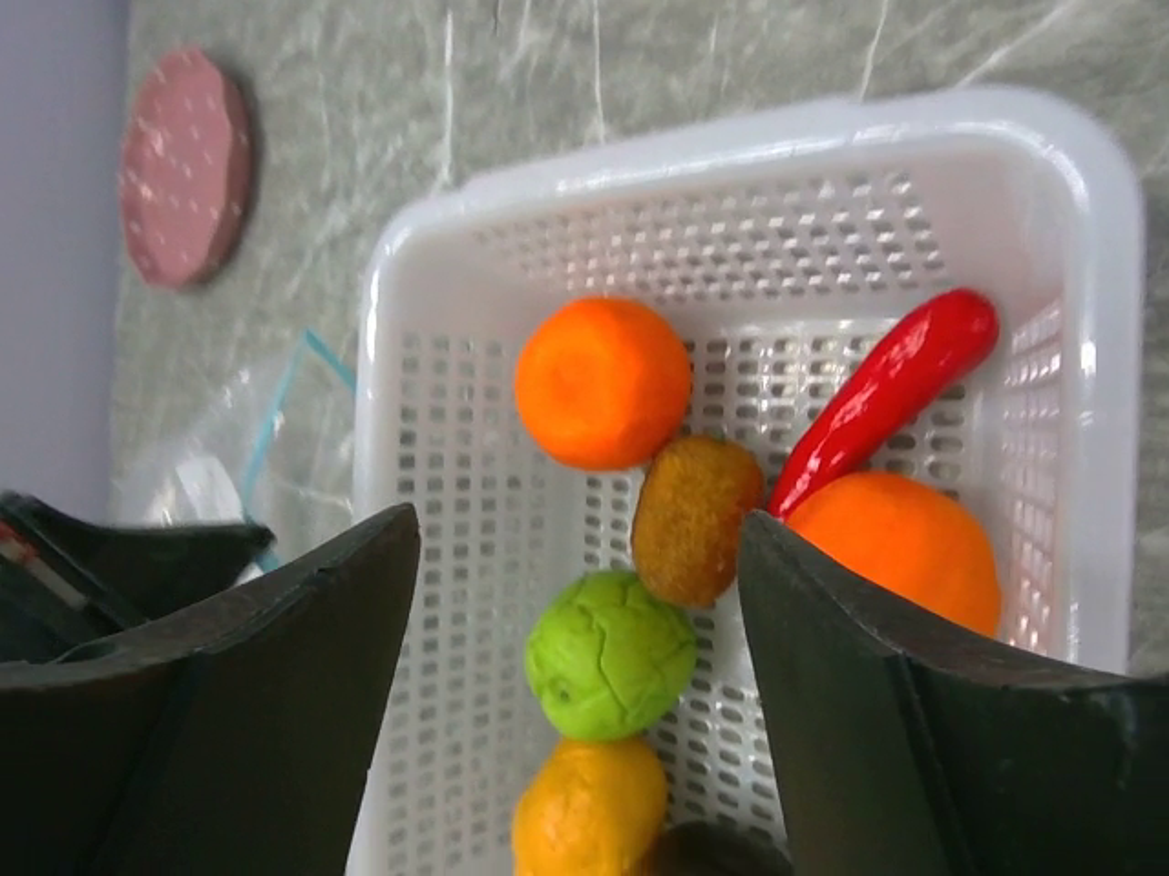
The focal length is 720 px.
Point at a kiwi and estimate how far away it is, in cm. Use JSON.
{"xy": [704, 482], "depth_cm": 27.0}
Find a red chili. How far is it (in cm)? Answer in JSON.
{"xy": [947, 336], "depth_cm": 23.2}
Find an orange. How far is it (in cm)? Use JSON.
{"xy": [603, 373], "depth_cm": 28.1}
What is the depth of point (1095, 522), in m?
0.153
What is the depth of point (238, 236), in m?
0.564
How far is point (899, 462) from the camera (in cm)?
27.2
